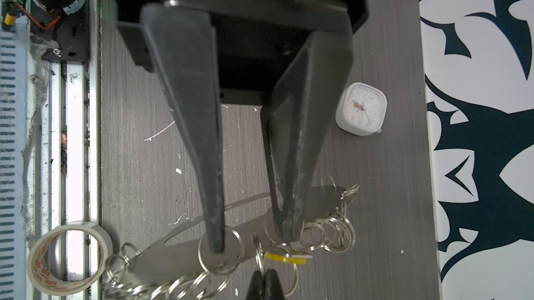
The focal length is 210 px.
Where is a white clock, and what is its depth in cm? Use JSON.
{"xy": [362, 105], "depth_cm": 43.6}
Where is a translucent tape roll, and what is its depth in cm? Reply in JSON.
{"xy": [43, 279], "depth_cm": 29.1}
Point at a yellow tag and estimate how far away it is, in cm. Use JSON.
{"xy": [291, 259], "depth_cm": 11.4}
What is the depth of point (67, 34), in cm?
32.5
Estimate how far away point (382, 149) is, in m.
0.489
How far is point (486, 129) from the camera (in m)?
0.450
